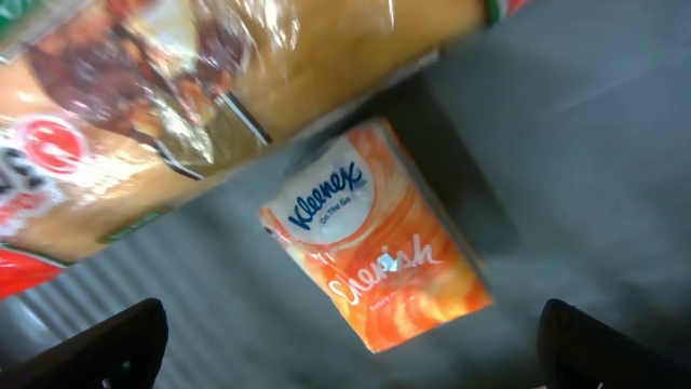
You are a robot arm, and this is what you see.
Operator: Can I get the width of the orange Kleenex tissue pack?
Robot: 51 millimetres wide.
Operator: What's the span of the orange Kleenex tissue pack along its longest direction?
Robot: 73 millimetres.
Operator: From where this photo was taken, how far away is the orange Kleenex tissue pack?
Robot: About 120 millimetres from the camera.
